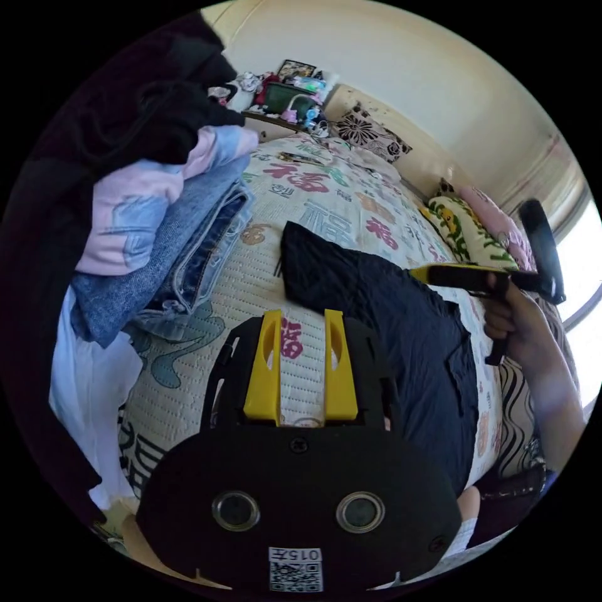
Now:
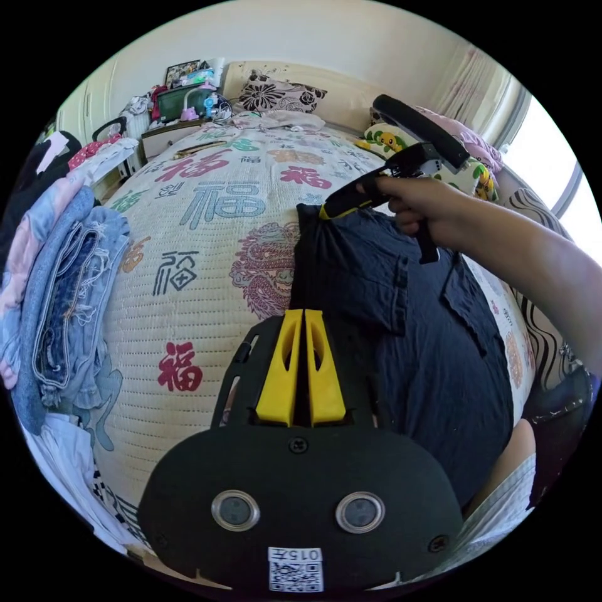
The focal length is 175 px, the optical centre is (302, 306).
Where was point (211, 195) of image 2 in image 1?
[318, 217]
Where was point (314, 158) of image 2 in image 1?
[388, 216]
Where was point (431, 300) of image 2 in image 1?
[439, 359]
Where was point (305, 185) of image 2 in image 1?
[382, 241]
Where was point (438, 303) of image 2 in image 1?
[443, 363]
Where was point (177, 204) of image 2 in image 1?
[291, 208]
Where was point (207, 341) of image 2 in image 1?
[312, 329]
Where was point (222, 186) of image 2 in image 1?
[325, 212]
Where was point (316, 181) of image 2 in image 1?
[388, 240]
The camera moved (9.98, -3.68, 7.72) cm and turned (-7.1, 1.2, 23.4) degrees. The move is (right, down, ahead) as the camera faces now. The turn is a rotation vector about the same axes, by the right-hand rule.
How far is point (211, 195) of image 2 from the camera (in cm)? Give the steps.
Same point in image 1: (318, 217)
Lens distortion: too large to triangulate
Depth ~ 24.7 cm
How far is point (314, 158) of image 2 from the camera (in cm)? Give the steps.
Same point in image 1: (388, 216)
Lens distortion: too large to triangulate
Depth ~ 42.9 cm
